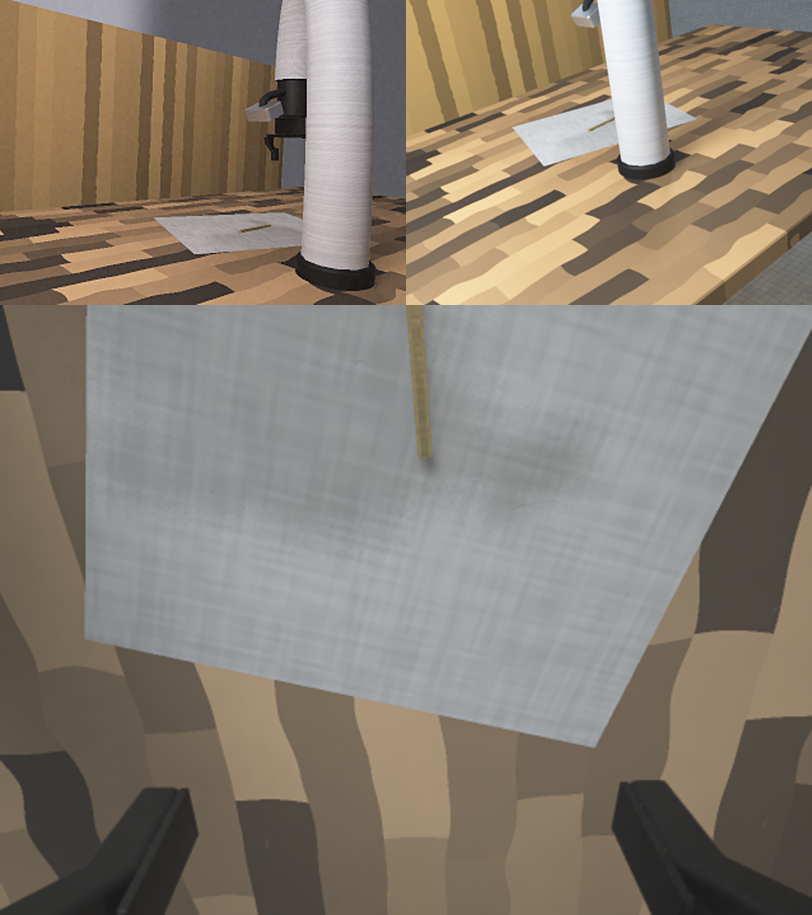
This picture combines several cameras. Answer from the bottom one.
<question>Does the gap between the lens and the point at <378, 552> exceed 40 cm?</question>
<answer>No.</answer>
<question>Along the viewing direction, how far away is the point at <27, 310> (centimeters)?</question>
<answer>Roughly 16.9 cm from the viewpoint.</answer>
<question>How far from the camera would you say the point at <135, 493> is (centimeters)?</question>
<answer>I'd estimate 19.4 cm.</answer>
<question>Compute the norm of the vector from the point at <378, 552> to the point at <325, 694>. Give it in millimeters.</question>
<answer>approx 69 mm</answer>
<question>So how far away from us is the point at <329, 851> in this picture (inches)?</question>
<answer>10.8 in, roughly.</answer>
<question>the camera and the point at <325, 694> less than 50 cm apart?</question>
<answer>Yes.</answer>
